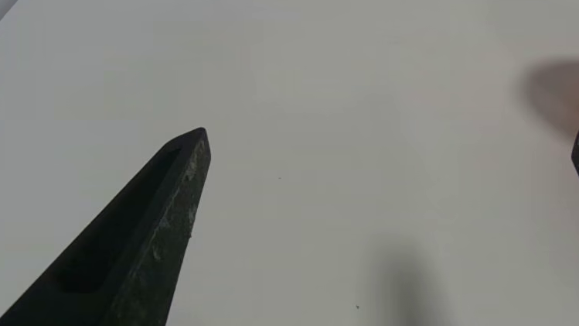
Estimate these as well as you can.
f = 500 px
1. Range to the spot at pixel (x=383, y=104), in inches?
Depth: 10.2 inches.
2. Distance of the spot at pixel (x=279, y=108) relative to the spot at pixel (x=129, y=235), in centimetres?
Close to 18.3 centimetres.
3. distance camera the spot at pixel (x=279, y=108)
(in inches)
It's 10.6 inches away.
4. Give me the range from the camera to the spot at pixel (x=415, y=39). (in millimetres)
It's about 295 millimetres away.
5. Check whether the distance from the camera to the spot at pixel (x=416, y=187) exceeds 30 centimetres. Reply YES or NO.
NO.
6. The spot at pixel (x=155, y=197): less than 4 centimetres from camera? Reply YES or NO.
NO.
